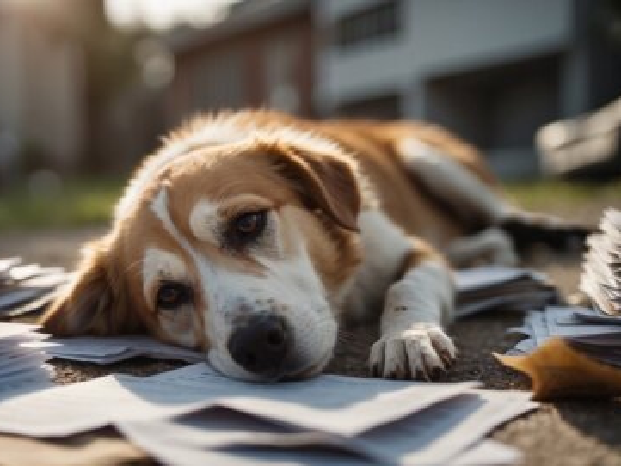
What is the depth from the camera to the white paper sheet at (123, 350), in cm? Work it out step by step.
Edge pixels: (48, 355), (197, 352)
Real size across the line of sight ≈ 11.0 cm
Size in the image = √((197 − 48)² + (355 − 352)²) = 149 px
Focal length ≈ 860 px
Depth = focal length × real size / size in the image = 860 × 11.0 / 149 = 63.5 cm
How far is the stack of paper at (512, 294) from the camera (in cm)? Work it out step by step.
Edge pixels: (455, 306), (558, 293)
Real size across the line of sight ≈ 9.3 cm
Size in the image = √((558 − 455)² + (306 − 293)²) = 104 px
Depth = focal length × real size / size in the image = 860 × 9.3 / 104 = 76.9 cm
